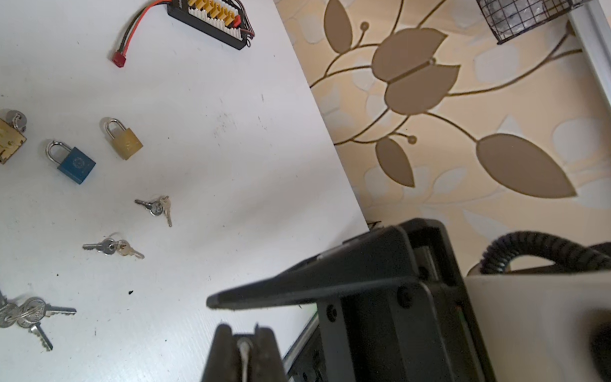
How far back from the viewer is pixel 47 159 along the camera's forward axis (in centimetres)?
26.5

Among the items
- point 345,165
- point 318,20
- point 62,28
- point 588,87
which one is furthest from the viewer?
point 345,165

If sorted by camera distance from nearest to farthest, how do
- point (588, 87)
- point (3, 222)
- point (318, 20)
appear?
1. point (3, 222)
2. point (588, 87)
3. point (318, 20)

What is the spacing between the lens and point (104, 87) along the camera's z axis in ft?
1.057

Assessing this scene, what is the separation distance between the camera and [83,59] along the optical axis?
0.309m

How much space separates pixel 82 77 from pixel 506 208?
2.316 ft

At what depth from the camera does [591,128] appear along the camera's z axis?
58.9 cm

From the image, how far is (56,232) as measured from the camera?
0.261 m

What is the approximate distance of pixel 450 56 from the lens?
631 millimetres

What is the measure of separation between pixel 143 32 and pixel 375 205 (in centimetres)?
58.0

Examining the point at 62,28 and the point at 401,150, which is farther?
the point at 401,150

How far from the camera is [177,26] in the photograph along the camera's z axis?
0.427 m

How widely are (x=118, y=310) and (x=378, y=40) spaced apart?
24.46 inches

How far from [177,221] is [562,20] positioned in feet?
2.036

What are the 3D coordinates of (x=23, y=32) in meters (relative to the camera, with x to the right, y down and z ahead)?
(-0.269, -0.141, 0.266)

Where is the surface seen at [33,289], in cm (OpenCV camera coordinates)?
(-21.8, 7.4, 24.1)

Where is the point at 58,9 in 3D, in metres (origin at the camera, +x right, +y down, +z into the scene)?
(-0.260, -0.178, 0.297)

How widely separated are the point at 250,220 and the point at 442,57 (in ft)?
1.483

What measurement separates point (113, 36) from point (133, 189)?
0.174 m

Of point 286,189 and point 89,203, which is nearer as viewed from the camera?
point 89,203

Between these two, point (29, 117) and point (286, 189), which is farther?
point (286, 189)

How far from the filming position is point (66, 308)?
0.258m

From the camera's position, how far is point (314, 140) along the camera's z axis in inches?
25.40
